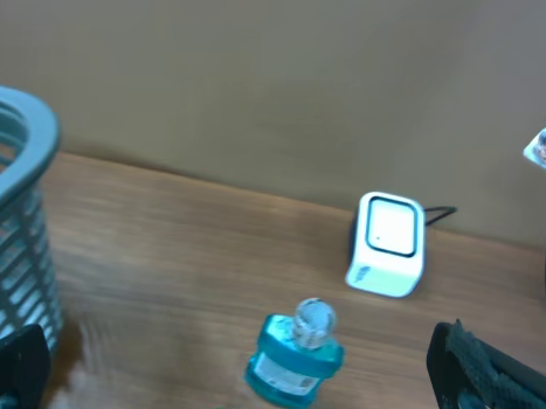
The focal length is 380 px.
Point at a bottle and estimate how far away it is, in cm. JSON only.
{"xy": [298, 358], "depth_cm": 32.3}
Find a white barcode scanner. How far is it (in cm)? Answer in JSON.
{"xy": [386, 268], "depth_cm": 49.8}
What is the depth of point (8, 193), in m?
0.214
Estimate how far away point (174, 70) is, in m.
0.530
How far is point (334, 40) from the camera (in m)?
0.463
